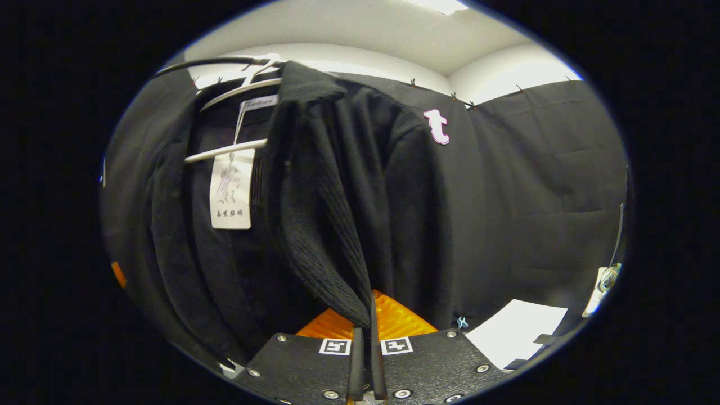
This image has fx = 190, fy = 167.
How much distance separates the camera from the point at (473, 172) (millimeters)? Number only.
972
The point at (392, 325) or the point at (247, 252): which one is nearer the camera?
point at (392, 325)
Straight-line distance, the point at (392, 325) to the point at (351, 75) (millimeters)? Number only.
1289
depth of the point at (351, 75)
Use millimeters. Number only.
856
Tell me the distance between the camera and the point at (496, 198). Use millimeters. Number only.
913
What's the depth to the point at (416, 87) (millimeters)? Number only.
942
